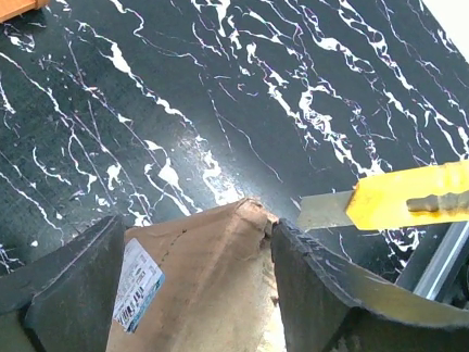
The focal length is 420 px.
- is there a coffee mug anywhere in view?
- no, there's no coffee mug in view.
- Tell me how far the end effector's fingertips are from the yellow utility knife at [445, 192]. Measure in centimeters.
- 8 centimeters
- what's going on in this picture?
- a gripper's two dark fingers are around a brown cardboard-like item with a label, over a dark marble-look surface with a yellow-handled blade off to the right.
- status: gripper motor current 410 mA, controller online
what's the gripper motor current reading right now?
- the gripper motor current is 410 mA.
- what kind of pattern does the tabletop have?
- white marble-like veins
